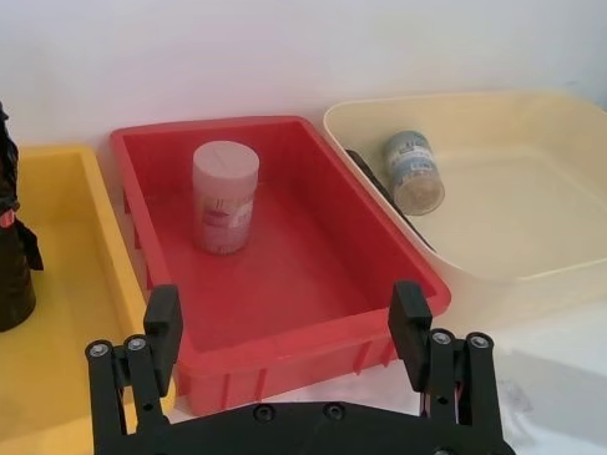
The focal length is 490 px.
[INFO] measured distance the surface at column 541, row 30 to the surface at column 420, row 141 (centimeters): 19.1
[INFO] camera proximity the surface at column 448, row 168 vs the surface at column 318, row 274: surface at column 318, row 274
[INFO] the surface at column 262, row 334 vs the surface at column 355, row 46 closest: surface at column 262, row 334
[INFO] lens-to-surface at column 310, row 302 distance (centimeters): 38.5
[INFO] the surface at column 541, row 30 distance from viewpoint (centimeters): 57.1
[INFO] camera range to the surface at column 420, row 141 (centimeters): 53.3
